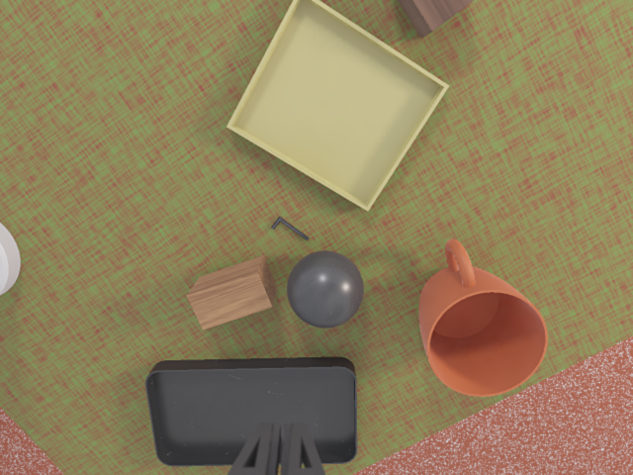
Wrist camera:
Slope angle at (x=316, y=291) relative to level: 23 degrees
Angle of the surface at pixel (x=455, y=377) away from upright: 2 degrees
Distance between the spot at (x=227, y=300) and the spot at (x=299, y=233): 86 millimetres
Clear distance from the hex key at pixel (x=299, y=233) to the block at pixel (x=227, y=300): 27 millimetres
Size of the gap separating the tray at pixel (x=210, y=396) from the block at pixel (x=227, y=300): 55 millimetres
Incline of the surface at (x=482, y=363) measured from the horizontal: 84 degrees
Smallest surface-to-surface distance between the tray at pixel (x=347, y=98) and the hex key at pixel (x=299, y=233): 47 millimetres
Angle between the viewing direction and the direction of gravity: 16 degrees
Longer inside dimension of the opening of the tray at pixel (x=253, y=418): 201 millimetres
